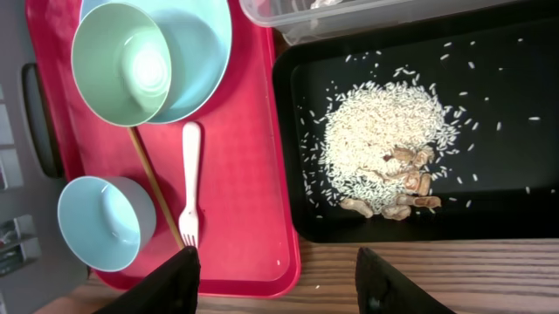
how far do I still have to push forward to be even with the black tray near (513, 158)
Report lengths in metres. 0.161 metres.
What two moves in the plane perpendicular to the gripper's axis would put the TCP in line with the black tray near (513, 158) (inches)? 8.4 inches right, 1.4 inches down.
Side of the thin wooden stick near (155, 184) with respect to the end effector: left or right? Left.
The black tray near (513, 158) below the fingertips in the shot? No.
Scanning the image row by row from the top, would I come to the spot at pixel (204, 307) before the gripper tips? No.
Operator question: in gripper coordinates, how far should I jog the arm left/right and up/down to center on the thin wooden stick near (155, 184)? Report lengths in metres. 0.152 metres left, 0.107 metres down.
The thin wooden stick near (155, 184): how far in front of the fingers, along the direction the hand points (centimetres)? 23.2 centimetres.
